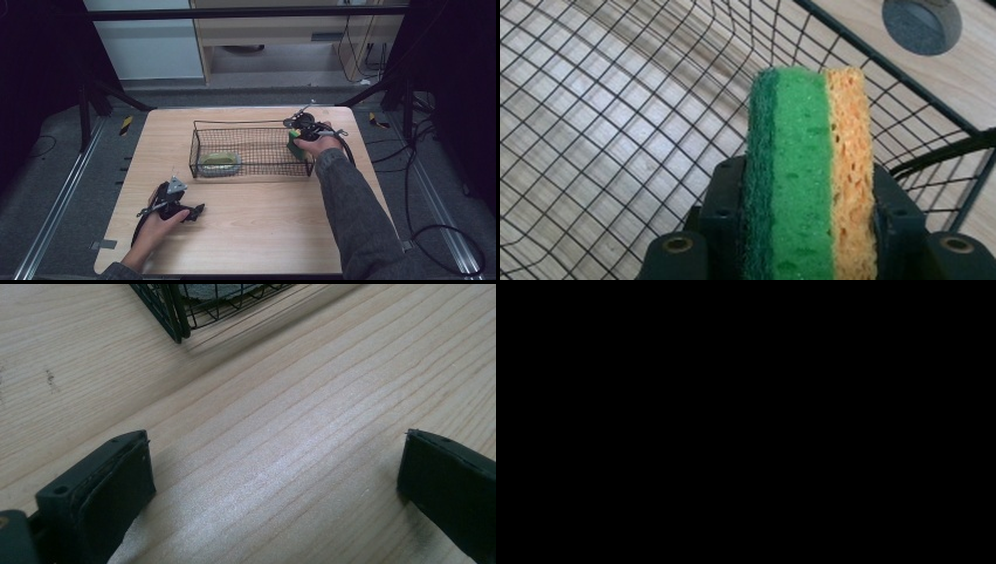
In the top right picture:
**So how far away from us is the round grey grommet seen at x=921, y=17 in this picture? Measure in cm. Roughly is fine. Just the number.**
23

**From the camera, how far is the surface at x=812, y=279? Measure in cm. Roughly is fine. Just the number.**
7

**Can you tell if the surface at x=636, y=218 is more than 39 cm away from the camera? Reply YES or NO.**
NO

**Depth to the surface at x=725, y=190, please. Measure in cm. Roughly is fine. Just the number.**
9

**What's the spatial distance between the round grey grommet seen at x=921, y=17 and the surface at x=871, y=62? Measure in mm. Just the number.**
64

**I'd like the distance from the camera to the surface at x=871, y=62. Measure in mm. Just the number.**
201

